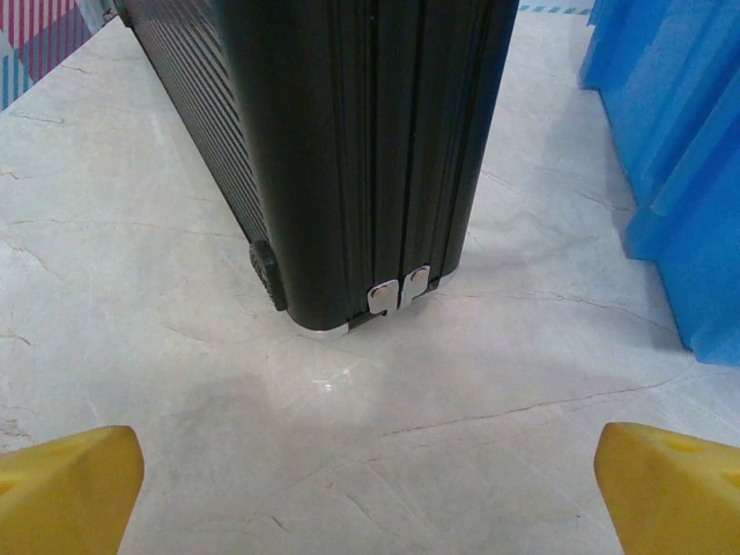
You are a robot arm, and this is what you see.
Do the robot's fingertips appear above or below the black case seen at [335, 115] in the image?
below
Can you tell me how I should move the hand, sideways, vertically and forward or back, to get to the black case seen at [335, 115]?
0.6 centimeters left, 6.2 centimeters up, 2.7 centimeters forward
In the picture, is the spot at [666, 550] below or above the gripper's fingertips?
below
